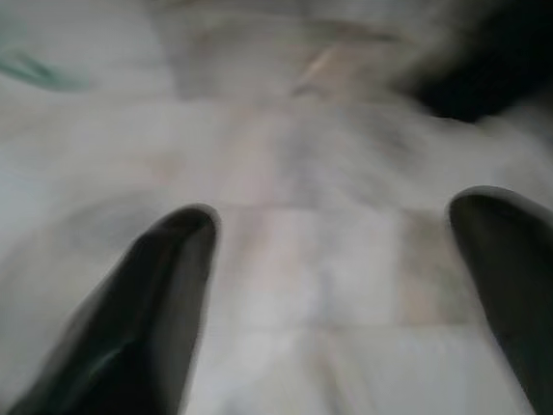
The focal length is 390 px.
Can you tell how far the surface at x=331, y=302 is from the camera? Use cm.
88.2 centimetres
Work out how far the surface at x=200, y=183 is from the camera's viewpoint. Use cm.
88.3 centimetres
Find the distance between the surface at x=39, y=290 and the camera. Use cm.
80.2 centimetres
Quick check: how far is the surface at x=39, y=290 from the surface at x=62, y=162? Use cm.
27.3 centimetres
